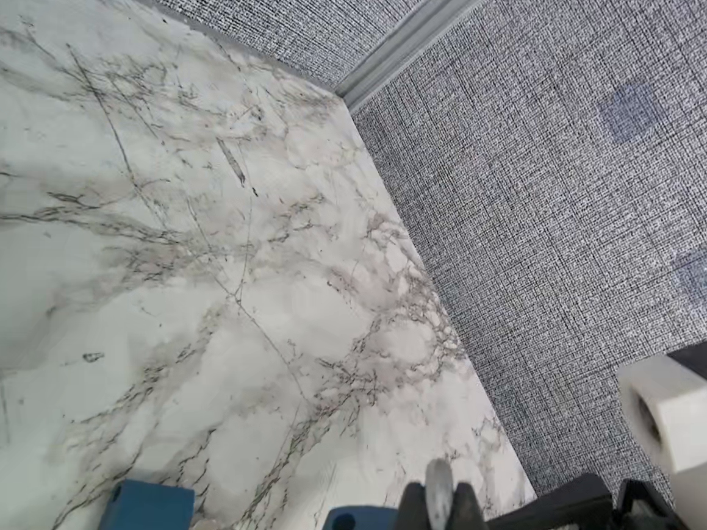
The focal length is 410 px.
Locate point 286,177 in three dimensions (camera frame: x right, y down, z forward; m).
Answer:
(-0.064, -0.085, 0.452)

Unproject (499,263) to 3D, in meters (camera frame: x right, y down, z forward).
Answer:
(0.235, -0.002, 0.622)

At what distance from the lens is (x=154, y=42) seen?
39.9 centimetres

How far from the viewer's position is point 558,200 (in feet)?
1.859

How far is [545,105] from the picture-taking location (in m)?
0.566

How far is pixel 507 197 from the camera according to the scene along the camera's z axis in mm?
607

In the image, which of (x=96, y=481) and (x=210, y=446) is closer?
(x=96, y=481)

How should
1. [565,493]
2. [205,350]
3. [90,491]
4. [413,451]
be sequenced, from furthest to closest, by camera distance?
[413,451]
[205,350]
[90,491]
[565,493]

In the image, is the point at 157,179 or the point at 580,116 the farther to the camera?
the point at 580,116

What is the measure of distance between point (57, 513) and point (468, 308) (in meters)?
0.553

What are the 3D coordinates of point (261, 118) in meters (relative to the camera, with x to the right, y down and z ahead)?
(-0.092, -0.147, 0.471)

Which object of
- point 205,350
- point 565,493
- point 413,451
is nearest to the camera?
point 565,493

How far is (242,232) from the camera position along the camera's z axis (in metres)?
0.368

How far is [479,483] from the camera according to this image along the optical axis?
0.457 m

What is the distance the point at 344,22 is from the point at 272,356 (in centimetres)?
47.0

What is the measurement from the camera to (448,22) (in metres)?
0.629

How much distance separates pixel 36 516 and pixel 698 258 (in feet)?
2.179

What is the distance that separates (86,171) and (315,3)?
38.0 cm

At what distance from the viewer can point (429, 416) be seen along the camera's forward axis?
1.463 ft

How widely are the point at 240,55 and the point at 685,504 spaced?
1.748 ft

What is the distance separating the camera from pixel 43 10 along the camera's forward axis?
0.331 metres

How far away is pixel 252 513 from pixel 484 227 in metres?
0.497
